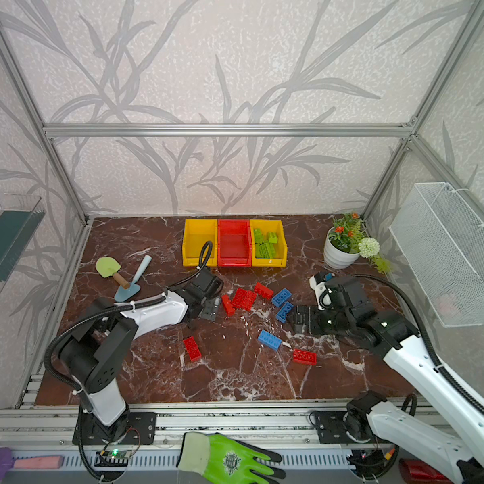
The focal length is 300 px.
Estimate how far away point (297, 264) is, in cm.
108.2
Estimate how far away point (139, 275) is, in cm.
103.8
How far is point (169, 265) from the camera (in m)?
1.081
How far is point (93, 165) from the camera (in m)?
1.082
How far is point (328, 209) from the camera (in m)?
1.265
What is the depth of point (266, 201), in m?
1.227
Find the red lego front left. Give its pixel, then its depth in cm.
(190, 344), 87.3 cm
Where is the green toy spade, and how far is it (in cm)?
(106, 266), 107.4 cm
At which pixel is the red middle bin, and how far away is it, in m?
(234, 237), 1.194 m
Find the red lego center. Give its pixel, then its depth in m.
(243, 299), 0.968 m
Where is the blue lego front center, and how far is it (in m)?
(269, 339), 0.886 m
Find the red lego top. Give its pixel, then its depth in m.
(261, 289), 0.986 m
